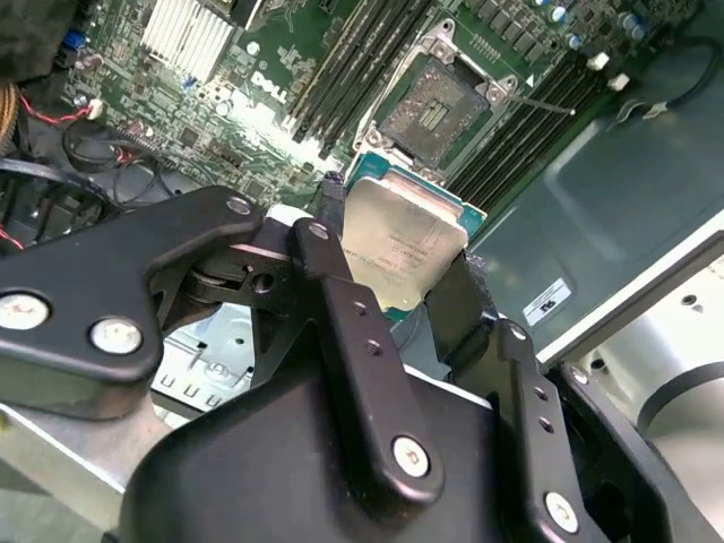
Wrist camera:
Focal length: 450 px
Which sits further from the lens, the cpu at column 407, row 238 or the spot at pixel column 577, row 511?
cpu at column 407, row 238
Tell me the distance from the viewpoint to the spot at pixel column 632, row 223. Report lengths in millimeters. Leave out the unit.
235
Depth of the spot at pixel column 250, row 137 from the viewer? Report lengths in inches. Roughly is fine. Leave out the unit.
13
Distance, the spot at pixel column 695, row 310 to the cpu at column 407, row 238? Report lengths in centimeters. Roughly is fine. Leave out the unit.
35
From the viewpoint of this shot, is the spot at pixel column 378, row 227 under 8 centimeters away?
no
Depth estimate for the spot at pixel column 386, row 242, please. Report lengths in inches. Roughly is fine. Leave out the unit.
6
